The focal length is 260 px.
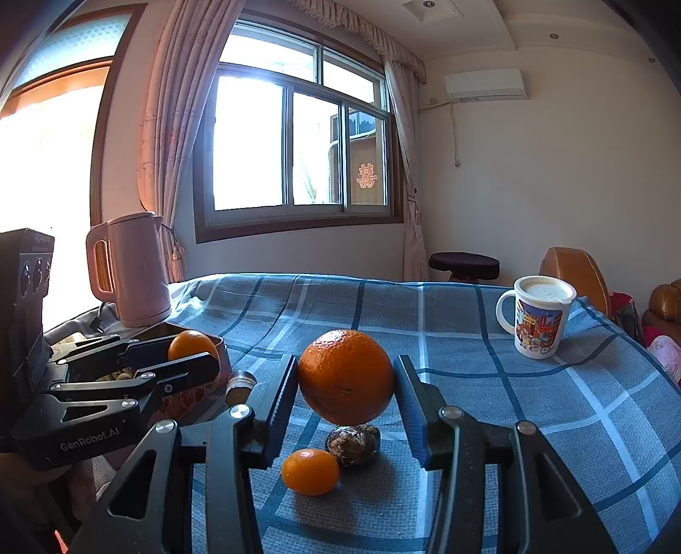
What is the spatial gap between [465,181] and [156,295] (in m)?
2.519

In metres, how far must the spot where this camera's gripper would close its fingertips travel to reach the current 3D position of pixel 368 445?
0.088

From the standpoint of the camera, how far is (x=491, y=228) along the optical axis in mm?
2071

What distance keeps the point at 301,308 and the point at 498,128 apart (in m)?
2.481

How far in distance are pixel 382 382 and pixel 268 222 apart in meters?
1.471

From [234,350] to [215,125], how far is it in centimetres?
135.6

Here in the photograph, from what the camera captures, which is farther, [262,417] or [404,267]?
[404,267]

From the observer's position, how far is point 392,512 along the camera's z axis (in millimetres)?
129

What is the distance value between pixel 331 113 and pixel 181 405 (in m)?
2.092

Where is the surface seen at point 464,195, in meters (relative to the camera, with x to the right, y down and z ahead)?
(1.149, -0.928, 2.172)

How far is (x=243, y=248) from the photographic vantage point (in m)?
1.332

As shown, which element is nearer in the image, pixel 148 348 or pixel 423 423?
pixel 423 423

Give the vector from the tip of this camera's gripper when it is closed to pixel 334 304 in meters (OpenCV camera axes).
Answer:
(-0.016, -0.019, 0.322)

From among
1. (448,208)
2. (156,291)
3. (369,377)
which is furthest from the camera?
(448,208)

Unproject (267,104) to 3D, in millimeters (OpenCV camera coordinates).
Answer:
(-481, -1194, 1287)

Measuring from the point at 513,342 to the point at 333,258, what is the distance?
1573 millimetres

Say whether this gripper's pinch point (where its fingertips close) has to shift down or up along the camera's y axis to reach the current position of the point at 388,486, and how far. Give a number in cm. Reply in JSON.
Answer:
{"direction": "down", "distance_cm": 10.4}

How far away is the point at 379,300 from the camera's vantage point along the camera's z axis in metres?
0.441

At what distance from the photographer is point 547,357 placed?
282 millimetres

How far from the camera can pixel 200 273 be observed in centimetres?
117.0

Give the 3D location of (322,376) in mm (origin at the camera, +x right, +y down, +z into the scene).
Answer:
(-9, 34, 103)

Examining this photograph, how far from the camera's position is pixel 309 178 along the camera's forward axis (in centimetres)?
168.3

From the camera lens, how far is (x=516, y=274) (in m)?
2.002

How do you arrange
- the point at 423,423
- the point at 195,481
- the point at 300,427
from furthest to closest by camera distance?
the point at 300,427 → the point at 195,481 → the point at 423,423

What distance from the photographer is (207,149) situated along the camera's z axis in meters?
1.056

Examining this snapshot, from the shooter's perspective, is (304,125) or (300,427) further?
(304,125)

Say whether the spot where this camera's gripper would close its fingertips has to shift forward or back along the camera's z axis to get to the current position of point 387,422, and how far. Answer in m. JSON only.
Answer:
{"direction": "forward", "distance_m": 0.089}
